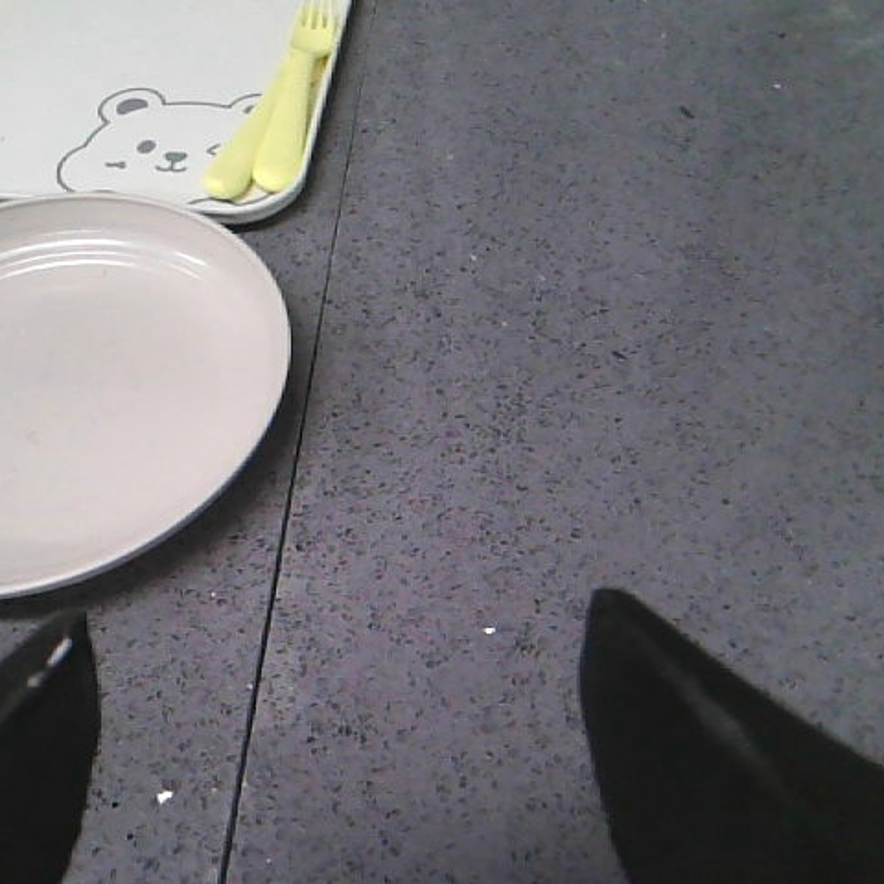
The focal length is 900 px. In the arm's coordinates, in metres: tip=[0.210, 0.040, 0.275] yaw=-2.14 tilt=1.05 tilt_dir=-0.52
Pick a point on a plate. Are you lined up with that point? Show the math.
Plate: pixel (32, 387)
Going straight down, the gripper lands: below the picture
Gap right in the picture ≈ -0.142 m
Gap up in the picture ≈ 0.198 m
Picture right, in the arm's axes = (cos(yaw), sin(yaw)) = (cos(-2.14), sin(-2.14)) = (-0.539, -0.842)
Picture up, in the arm's axes = (-sin(yaw), cos(yaw)) = (0.842, -0.539)
Move = gap right × picture right + gap up × picture up = -0.142 × (-0.539, -0.842) + 0.198 × (0.842, -0.539) = (0.243, 0.013) m
Goal = tip + move = (0.210, 0.040) + (0.243, 0.013) = (0.453, 0.053) m
Length of the move = √(0.243² + 0.013²) = 0.243 m
Lined up (within 0.02 m)? 0.243 ≥ 0.02, so no
